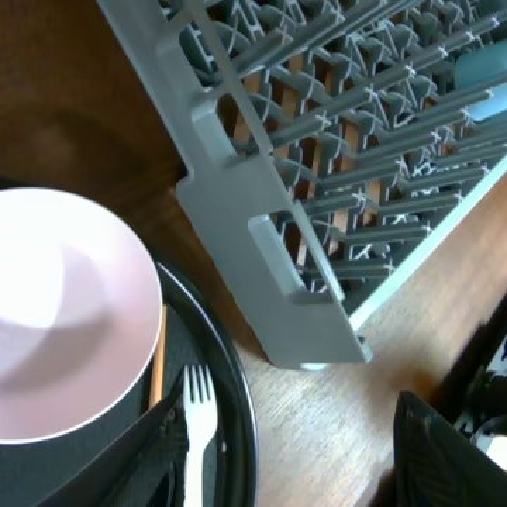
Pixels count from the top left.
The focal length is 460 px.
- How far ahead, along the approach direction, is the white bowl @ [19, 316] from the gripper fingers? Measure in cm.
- about 14 centimetres
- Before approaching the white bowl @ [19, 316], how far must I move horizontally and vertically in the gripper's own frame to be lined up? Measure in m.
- left: 0.15 metres and down: 0.07 metres
